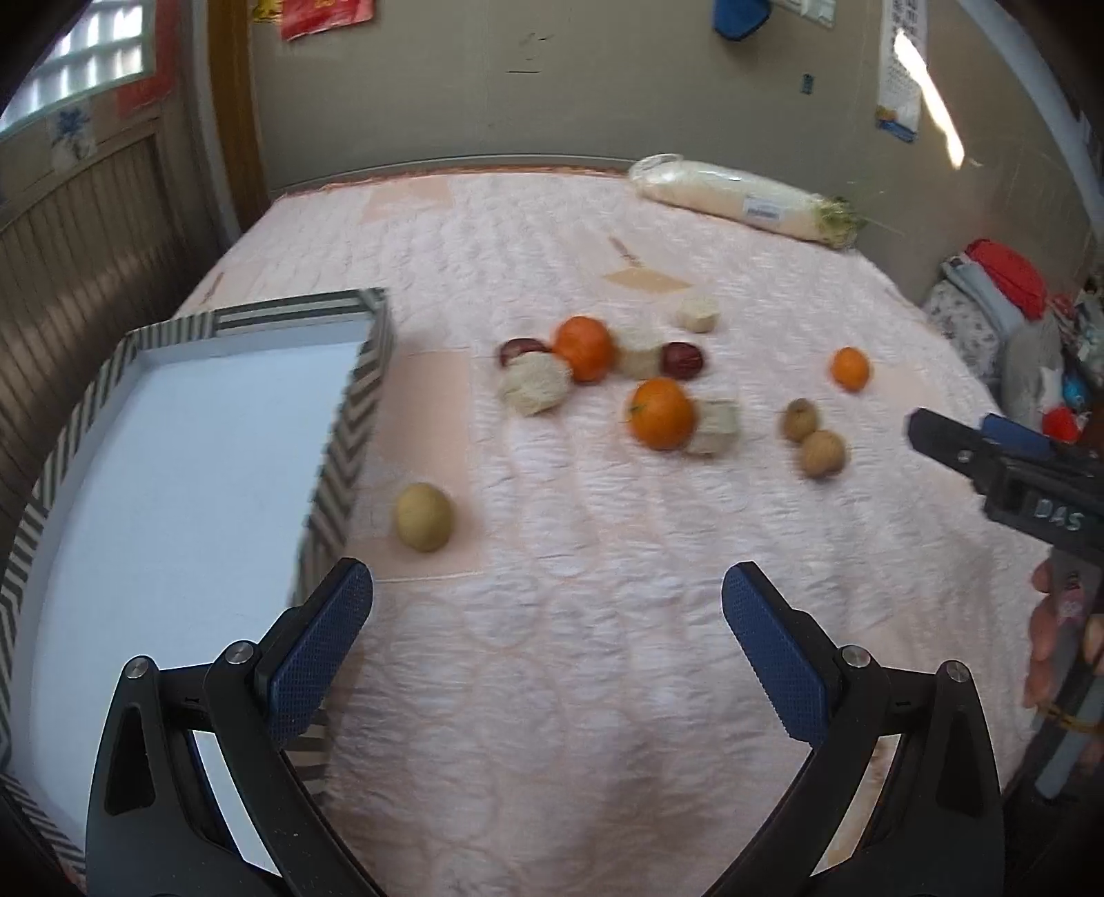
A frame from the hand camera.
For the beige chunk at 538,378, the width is 1.4 inches.
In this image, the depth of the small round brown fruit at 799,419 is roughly 7.9 inches.
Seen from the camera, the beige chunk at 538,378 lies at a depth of 7.9 inches.
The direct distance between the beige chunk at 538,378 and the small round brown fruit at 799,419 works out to 5.6 inches.
